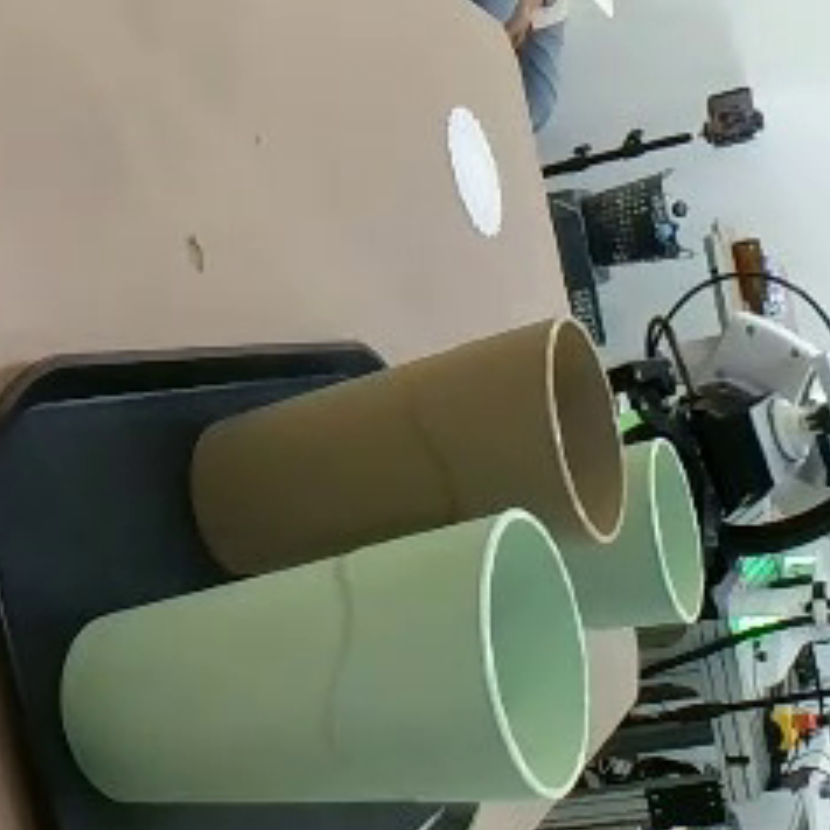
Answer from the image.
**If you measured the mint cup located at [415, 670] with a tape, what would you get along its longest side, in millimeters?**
170 millimeters

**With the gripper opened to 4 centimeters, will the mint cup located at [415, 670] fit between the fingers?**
nope

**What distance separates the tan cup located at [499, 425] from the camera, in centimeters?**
43.1 centimeters

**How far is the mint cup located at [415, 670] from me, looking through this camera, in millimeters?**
338 millimeters

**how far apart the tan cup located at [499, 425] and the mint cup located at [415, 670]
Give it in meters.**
0.119 meters

